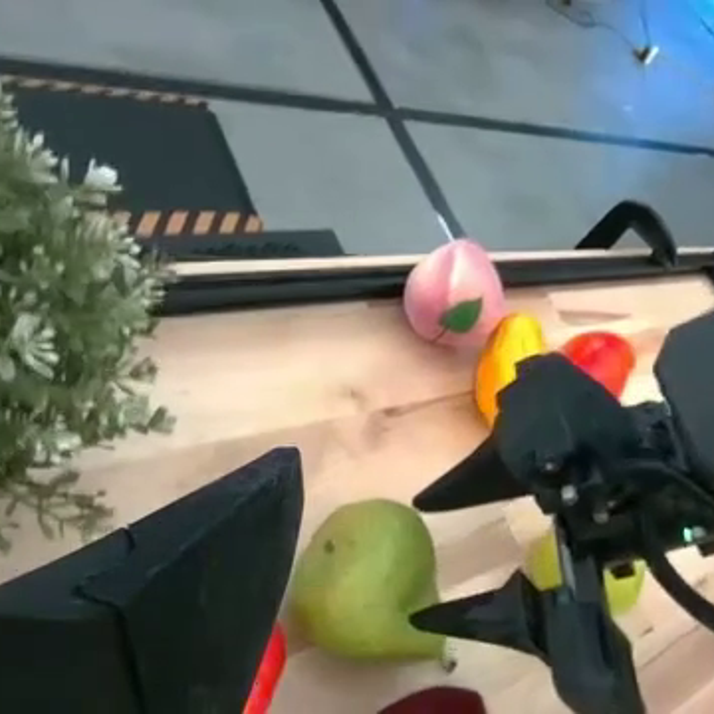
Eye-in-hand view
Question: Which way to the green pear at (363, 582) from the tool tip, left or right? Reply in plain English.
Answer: The green pear at (363, 582) lies to the gripper's left.

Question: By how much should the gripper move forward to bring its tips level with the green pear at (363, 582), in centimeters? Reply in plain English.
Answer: Moving straight along its axis, the tool tip reaches the level of the green pear at (363, 582) after 17.0 centimeters.

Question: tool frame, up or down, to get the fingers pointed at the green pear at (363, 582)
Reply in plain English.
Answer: In the tool frame, the vertical direction toward the green pear at (363, 582) is down.

